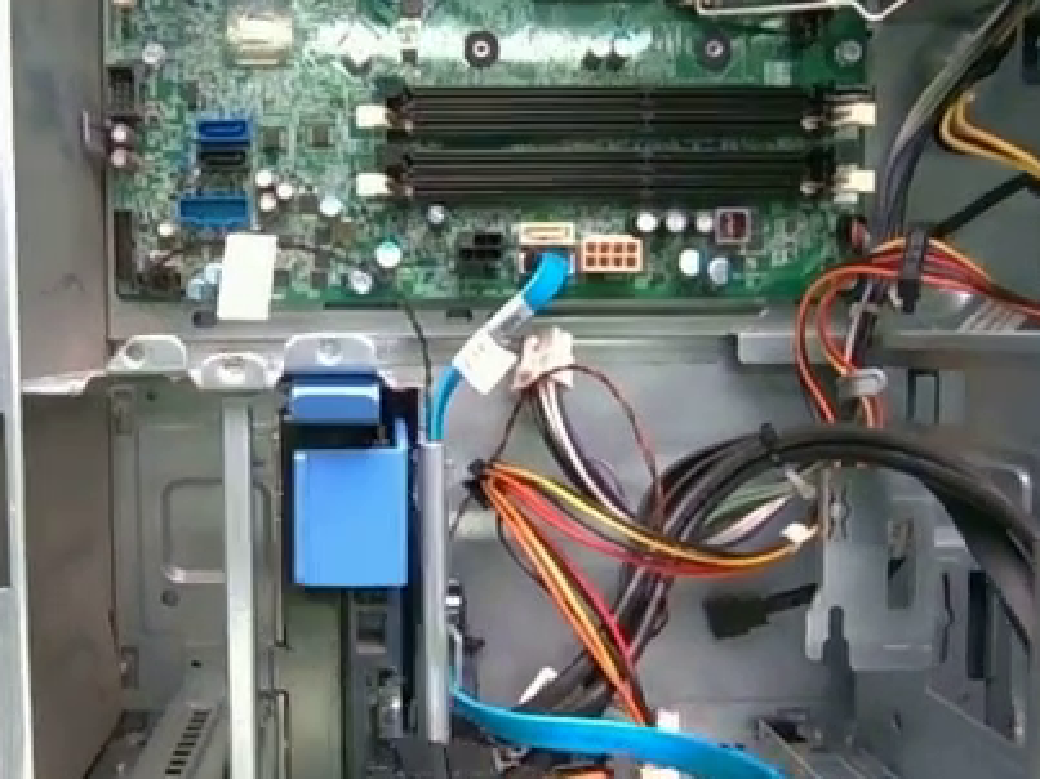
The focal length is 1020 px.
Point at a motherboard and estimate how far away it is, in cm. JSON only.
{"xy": [424, 42], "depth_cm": 32.7}
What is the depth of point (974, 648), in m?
0.342
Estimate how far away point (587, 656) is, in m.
0.279
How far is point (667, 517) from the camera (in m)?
0.299
